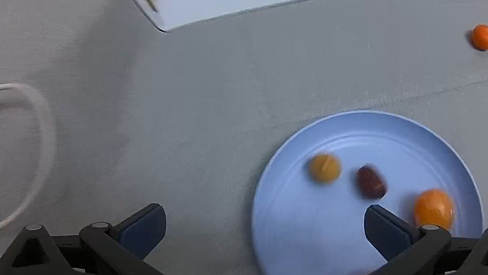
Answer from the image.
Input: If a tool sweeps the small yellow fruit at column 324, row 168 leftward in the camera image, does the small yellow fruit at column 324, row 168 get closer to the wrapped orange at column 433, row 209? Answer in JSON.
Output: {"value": "no"}
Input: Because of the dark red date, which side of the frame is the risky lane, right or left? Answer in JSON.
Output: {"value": "right"}
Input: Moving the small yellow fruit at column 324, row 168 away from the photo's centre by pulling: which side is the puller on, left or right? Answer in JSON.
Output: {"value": "right"}
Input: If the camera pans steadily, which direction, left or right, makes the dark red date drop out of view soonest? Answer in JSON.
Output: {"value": "left"}
